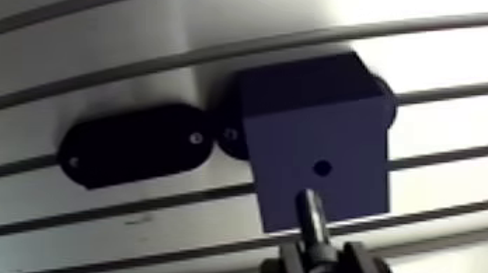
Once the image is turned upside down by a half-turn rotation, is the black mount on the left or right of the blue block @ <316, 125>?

Right.

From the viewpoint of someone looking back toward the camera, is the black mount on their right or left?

Right.

